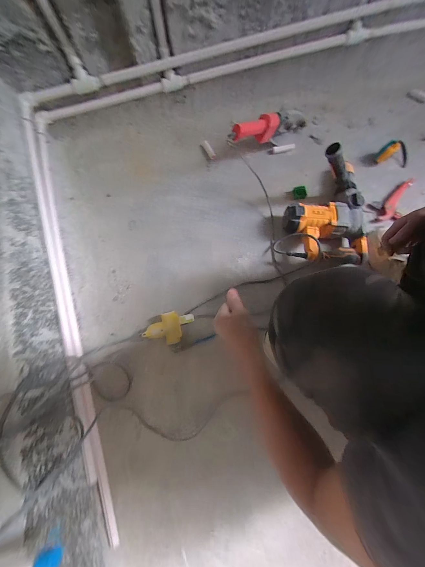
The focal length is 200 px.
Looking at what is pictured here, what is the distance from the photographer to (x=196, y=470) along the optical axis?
52.8cm

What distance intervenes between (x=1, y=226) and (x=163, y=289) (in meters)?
0.385

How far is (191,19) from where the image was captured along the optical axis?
20.09 inches

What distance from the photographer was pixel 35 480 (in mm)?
338

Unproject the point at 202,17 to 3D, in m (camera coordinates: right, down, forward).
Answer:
(-0.025, -0.676, 0.510)

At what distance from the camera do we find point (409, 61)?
0.734 meters

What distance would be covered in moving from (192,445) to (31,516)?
1.062 feet

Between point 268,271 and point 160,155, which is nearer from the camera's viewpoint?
point 268,271

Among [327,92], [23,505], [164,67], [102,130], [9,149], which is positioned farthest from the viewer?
[327,92]

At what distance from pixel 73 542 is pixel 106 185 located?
2.913 feet

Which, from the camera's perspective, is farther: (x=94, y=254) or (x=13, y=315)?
(x=94, y=254)

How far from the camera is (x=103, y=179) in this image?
2.288 feet

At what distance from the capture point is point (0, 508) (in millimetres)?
313

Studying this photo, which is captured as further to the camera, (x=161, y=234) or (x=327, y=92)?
(x=327, y=92)

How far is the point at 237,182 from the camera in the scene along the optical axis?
69.8 cm

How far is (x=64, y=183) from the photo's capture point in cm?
62.7

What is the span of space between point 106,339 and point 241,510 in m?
0.566

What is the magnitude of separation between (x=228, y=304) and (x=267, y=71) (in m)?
0.761

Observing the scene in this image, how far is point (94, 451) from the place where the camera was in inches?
17.97

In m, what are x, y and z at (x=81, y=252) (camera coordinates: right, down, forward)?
(-0.400, -0.094, 0.614)

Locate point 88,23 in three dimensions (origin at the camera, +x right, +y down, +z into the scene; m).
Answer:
(-0.292, -0.611, 0.471)

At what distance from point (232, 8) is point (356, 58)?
18.92 inches

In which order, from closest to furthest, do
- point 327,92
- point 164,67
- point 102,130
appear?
1. point 164,67
2. point 102,130
3. point 327,92
